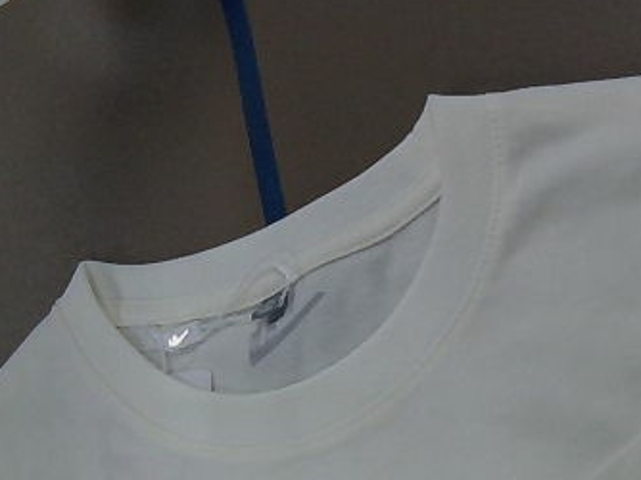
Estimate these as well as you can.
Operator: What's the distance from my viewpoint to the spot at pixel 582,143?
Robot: About 29.9 cm.
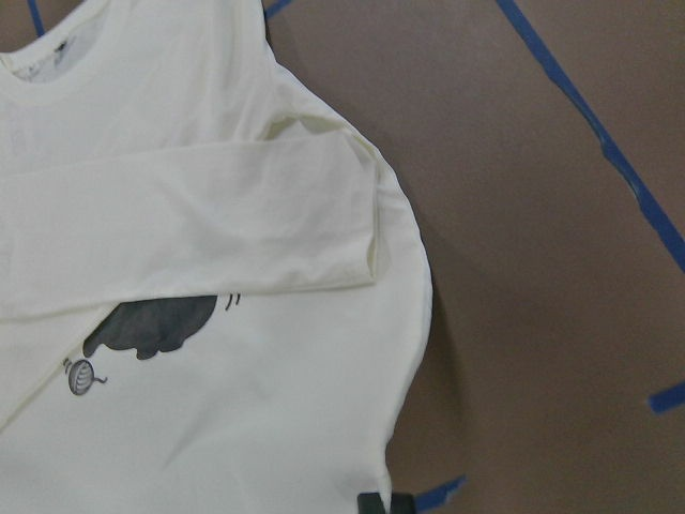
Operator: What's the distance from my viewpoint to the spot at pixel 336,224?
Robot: About 35.0 cm.
